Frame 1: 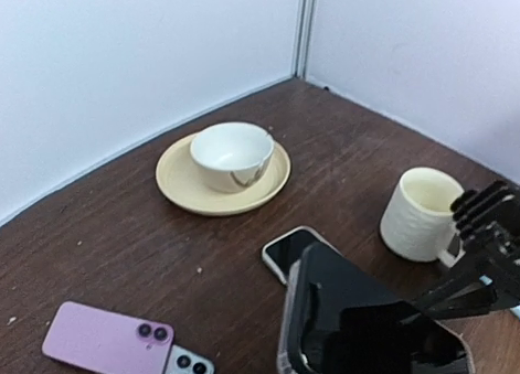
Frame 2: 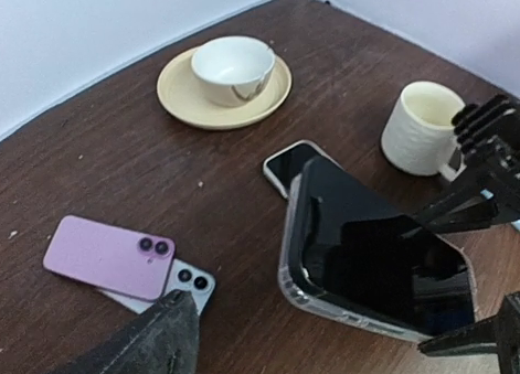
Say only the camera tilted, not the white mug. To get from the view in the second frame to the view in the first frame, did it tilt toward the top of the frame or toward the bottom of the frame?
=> toward the top of the frame
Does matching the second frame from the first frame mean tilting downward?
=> yes
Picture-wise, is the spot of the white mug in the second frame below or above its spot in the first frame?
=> above
